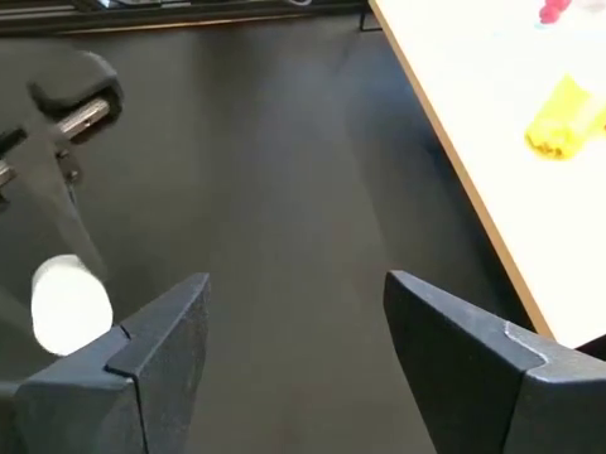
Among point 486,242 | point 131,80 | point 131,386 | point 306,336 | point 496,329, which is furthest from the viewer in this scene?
point 131,80

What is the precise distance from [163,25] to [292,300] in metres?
0.371

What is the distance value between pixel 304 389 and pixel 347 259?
0.324 ft

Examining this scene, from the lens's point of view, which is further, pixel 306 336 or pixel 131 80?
pixel 131 80

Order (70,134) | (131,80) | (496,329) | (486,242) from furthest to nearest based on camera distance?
1. (131,80)
2. (486,242)
3. (70,134)
4. (496,329)

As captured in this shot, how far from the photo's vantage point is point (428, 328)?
0.284 ft

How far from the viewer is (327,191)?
0.342 meters

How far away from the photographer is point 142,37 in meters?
0.447

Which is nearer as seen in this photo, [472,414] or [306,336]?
[472,414]

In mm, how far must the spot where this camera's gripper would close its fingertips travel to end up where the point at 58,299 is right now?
117

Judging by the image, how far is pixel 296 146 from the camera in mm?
368

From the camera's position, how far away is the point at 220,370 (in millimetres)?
253

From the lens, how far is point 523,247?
26.6 cm

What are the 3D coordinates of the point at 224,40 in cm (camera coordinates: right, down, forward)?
(-8.9, -20.9, 45.2)

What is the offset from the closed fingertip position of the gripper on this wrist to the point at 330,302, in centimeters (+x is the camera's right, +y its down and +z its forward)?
(1.7, 3.4, 17.6)

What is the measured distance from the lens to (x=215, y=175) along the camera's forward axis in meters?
0.342

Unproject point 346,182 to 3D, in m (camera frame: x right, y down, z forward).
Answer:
(0.036, -0.038, 0.349)

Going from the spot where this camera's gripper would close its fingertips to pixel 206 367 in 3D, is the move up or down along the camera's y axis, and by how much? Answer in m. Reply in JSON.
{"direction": "down", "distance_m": 0.070}

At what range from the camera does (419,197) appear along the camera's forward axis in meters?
0.344

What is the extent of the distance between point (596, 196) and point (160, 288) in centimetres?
30.6

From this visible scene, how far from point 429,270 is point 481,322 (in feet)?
0.775

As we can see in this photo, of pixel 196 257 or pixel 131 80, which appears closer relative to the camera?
pixel 196 257

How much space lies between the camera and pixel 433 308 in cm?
8.4

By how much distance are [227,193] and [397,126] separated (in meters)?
0.174

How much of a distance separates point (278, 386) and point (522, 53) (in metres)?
0.358

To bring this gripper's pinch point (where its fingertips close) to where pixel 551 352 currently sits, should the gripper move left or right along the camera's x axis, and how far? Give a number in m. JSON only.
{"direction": "right", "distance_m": 0.038}

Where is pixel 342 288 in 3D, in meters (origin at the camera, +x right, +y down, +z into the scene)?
(0.027, 0.043, 0.292)
